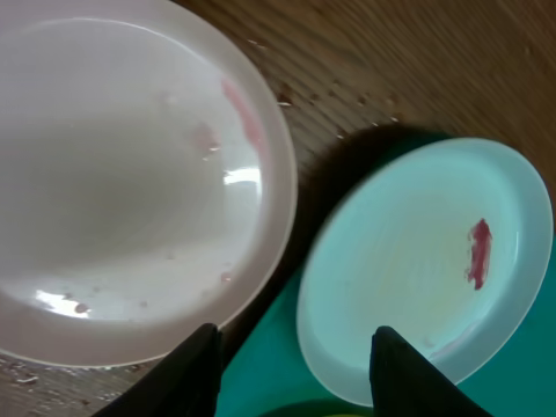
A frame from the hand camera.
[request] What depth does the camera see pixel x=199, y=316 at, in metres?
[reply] 0.228 m
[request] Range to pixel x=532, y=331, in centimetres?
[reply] 32.2 cm
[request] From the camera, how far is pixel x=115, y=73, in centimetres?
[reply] 18.9 cm
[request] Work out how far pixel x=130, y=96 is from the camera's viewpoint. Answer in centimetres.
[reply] 19.4 cm
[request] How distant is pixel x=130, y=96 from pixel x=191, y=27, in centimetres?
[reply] 4.8 cm
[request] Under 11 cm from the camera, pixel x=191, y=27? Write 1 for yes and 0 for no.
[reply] 0
